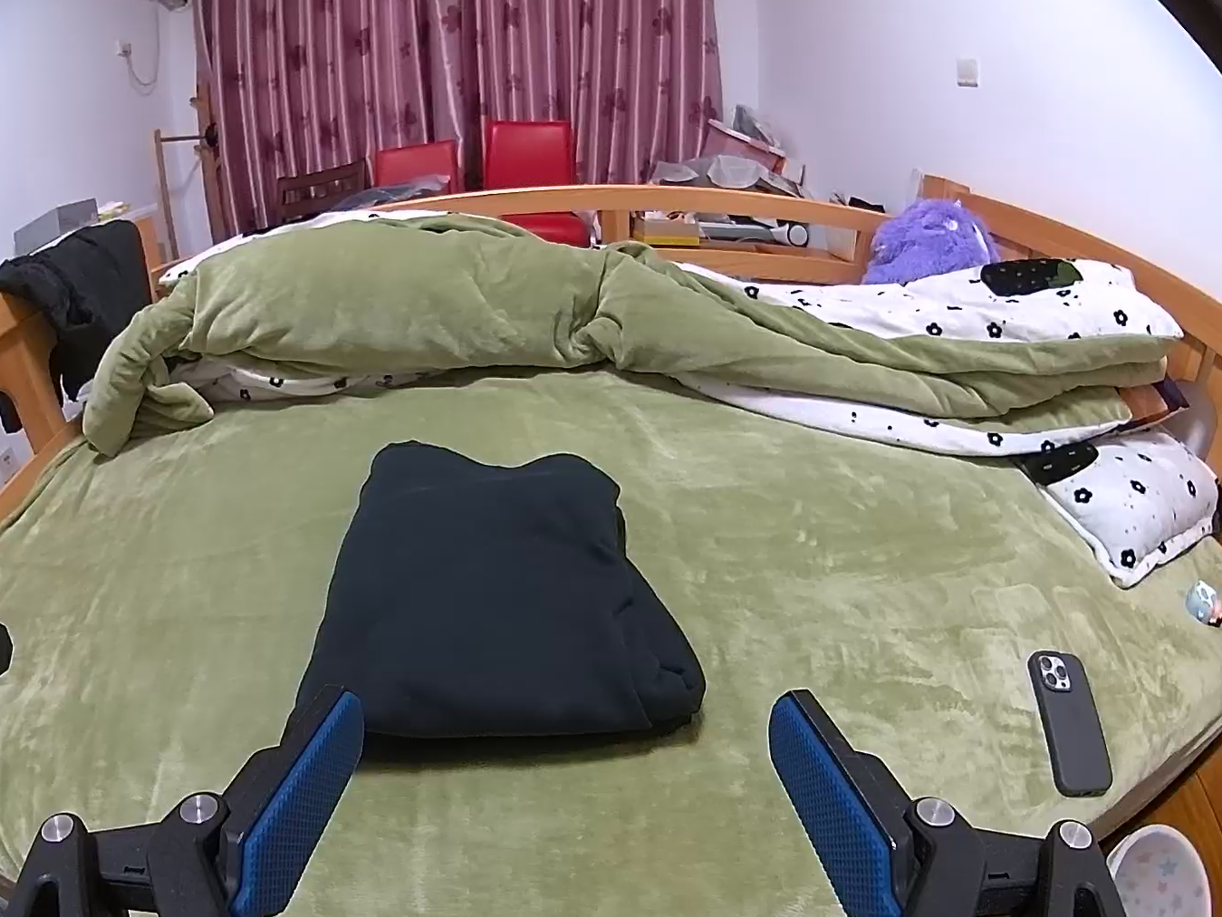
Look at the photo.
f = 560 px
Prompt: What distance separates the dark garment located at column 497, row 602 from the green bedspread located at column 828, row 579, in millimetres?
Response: 301 millimetres.

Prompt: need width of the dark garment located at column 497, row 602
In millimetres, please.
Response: 262 millimetres.

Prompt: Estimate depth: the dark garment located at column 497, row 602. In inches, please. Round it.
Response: 16 inches.

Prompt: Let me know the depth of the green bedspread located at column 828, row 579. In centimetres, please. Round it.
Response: 48 centimetres.

